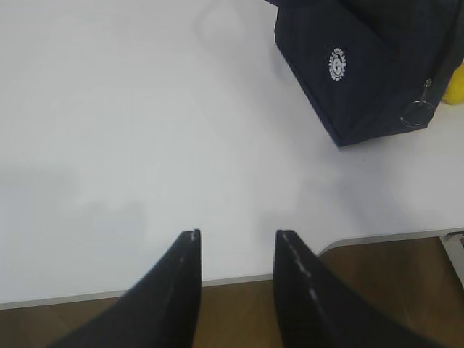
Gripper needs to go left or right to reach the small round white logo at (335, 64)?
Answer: Right
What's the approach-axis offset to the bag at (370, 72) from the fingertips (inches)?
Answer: 9.0 in
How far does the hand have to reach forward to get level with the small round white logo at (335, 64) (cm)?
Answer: 27.4 cm
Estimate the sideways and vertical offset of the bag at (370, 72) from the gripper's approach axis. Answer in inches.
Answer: Right: 4.7 in, up: 1.4 in
